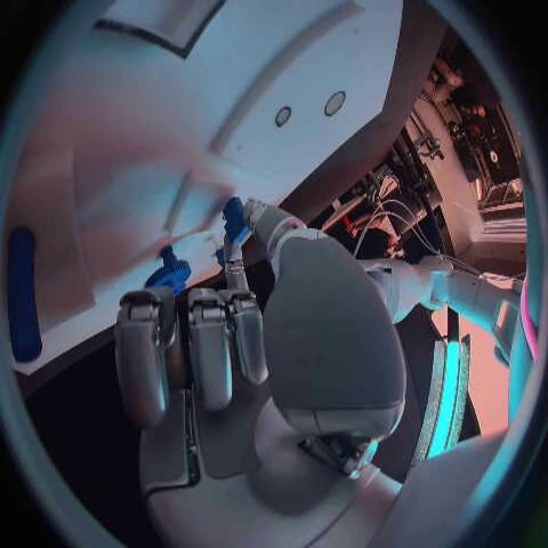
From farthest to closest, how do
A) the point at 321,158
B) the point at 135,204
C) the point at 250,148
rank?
1. the point at 321,158
2. the point at 250,148
3. the point at 135,204

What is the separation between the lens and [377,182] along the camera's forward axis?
0.924 m

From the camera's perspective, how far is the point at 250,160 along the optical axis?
0.102 m

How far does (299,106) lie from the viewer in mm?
77

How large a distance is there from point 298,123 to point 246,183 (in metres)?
0.059

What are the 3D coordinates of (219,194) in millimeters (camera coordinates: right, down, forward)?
(-40, -51, 113)

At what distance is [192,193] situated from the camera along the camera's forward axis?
0.297 ft

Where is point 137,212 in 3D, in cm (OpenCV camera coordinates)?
(-8.1, -3.0, 7.1)

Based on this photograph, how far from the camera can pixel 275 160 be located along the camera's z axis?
4.70 inches

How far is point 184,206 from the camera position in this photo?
9.4 cm

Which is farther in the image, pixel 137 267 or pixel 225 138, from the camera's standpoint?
pixel 137 267

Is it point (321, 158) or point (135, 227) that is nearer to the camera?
point (135, 227)

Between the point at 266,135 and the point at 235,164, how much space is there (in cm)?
2.7

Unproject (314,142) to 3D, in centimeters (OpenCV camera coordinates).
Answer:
(4.4, -10.3, 12.5)

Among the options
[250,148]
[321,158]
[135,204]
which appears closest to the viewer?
[135,204]

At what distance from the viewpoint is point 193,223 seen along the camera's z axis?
0.384ft

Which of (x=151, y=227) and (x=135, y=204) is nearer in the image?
(x=135, y=204)

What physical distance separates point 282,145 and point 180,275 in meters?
0.155

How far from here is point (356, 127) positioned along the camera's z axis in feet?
0.441

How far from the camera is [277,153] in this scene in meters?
0.112

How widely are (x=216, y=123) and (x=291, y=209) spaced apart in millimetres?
238

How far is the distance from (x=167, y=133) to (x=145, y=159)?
0.049 ft

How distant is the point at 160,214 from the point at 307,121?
0.121 m
